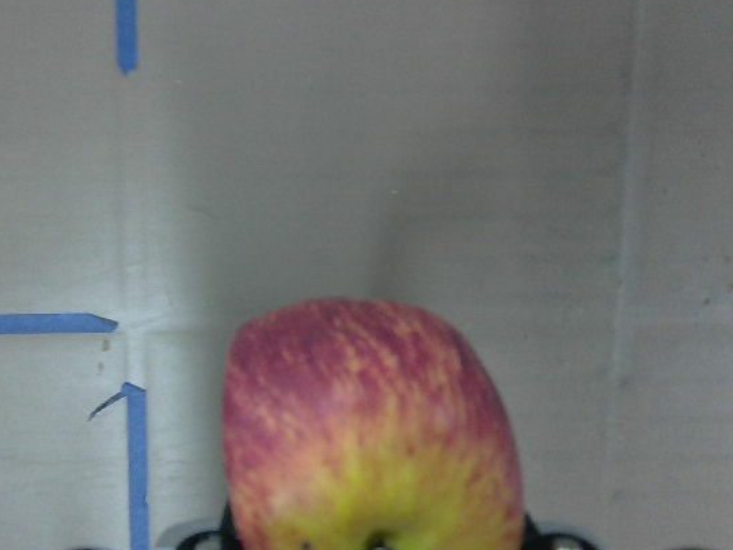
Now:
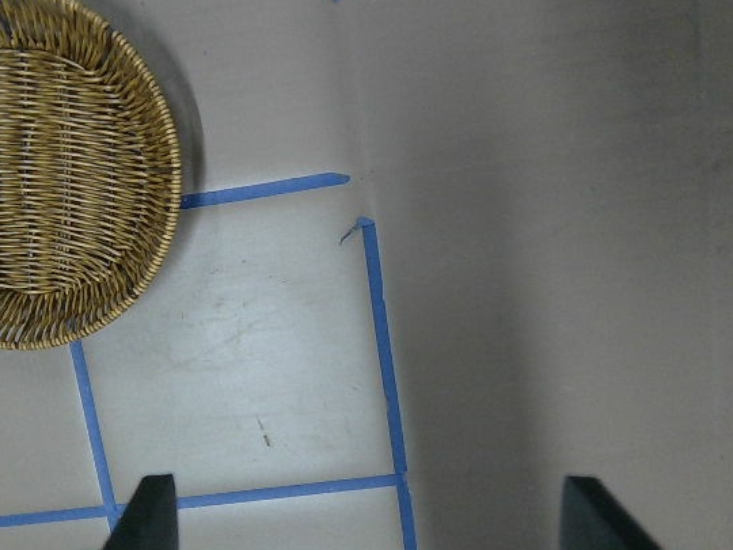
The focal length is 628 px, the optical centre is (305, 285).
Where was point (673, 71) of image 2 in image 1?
[579, 244]
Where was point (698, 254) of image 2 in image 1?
[589, 500]
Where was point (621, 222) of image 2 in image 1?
hidden
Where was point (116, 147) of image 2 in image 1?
out of view
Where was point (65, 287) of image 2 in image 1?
out of view
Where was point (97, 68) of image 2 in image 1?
out of view
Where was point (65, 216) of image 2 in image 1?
out of view
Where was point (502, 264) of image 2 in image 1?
hidden
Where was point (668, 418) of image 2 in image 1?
out of view
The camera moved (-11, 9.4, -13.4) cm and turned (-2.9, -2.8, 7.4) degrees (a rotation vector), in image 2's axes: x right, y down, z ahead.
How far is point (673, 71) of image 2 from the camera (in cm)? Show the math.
In image 1: (579, 244)
Lens distortion: small
Without the rotation = (579, 244) rotated by (2.9, 2.8, -7.4) degrees = (608, 173)
Parallax in y = 173 - 71 = 102 px
Pixels from centre = 173 - 285 = -112 px
Depth = (focal length · move down - pixels from centre · move ahead) / parallax = (628 · 9.4 - (-112) · (-13.4)) / 102 = (5903.2 - 1500.8) / 102 = 4402.4 / 102 = 43.2 cm
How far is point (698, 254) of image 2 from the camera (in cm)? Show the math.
In image 1: (589, 500)
Lens distortion: small
Without the rotation = (589, 500) rotated by (2.9, 2.8, -7.4) degrees = (646, 430)
Parallax in y = 430 - 254 = 176 px
Pixels from centre = 430 - 285 = 145 px
Depth = (focal length · move down - pixels from centre · move ahead) / parallax = (628 · 9.4 - 145 · (-13.4)) / 176 = (5903.2 - (-1943)) / 176 = 7846.2 / 176 = 44.6 cm
